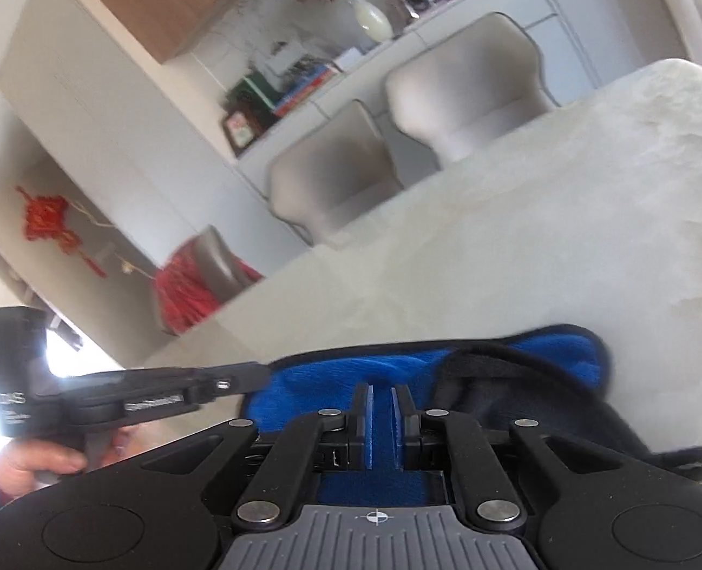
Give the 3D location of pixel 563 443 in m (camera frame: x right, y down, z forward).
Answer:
(0.045, 0.034, 0.073)

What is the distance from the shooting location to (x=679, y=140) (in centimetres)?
28.3

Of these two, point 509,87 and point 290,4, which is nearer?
point 509,87

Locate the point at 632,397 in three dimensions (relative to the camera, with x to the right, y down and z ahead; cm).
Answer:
(16.0, 6.4, 18.5)

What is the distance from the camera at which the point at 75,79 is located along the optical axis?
4.285 ft

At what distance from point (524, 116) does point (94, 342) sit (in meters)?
3.206

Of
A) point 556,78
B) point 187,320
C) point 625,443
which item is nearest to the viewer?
point 625,443

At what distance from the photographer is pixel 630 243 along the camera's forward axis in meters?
0.260

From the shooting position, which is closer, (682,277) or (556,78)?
(682,277)

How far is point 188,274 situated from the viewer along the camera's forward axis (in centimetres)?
132.4

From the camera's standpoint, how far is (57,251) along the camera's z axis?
104.97 inches

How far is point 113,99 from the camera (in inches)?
53.58

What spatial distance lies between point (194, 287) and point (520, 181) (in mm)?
1174

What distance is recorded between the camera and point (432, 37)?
1.065 meters

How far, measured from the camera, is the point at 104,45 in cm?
120.7

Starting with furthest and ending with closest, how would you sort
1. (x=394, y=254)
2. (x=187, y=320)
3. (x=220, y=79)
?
1. (x=220, y=79)
2. (x=187, y=320)
3. (x=394, y=254)

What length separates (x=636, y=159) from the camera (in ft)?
1.037

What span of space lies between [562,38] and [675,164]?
1.010m

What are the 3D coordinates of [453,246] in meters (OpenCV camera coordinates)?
(0.112, -0.042, 0.432)

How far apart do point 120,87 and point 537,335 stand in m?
1.737

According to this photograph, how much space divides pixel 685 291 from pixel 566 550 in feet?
0.809

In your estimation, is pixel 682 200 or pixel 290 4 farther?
pixel 290 4

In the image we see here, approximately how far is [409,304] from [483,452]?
1.119 ft
